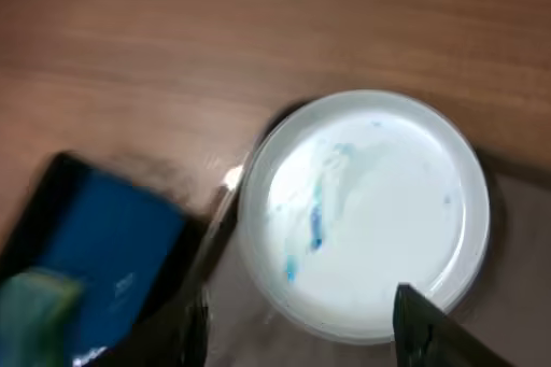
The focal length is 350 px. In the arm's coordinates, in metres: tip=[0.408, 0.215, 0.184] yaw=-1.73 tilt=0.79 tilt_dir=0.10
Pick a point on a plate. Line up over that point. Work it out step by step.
Plate: at (364, 212)
Where the gripper would land: (363, 294)
Offset right in the picture ≈ 0.003 m
Offset up in the picture ≈ 0.063 m
Picture right, in the arm's axes = (cos(yaw), sin(yaw)) = (cos(-1.73), sin(-1.73)) = (-0.159, -0.987)
Picture up, in the arm's axes = (-sin(yaw), cos(yaw)) = (0.987, -0.159)
Move = offset right × picture right + offset up × picture up = 0.003 × (-0.159, -0.987) + 0.063 × (0.987, -0.159) = (0.062, -0.013) m
Target = tip + move = (0.408, 0.215) + (0.062, -0.013) = (0.470, 0.202) m
Length of the move = √(0.062² + (-0.013)²) = 0.063 m
Already lined up (within 0.02 m)? 0.063 ≥ 0.02, so no
